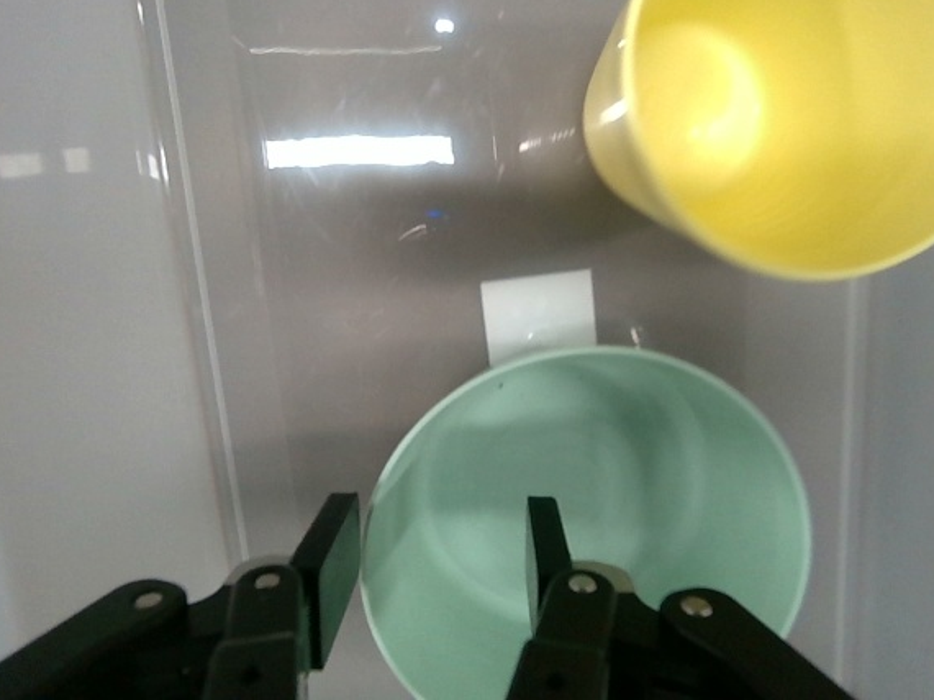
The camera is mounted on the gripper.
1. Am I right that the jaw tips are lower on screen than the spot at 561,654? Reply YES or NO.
NO
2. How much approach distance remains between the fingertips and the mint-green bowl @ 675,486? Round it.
approximately 5 cm
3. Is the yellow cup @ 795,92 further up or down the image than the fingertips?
up
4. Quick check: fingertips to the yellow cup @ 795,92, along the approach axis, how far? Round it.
approximately 2 cm
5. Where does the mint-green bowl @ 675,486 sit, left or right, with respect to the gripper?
right
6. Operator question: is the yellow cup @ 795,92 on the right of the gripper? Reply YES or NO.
YES
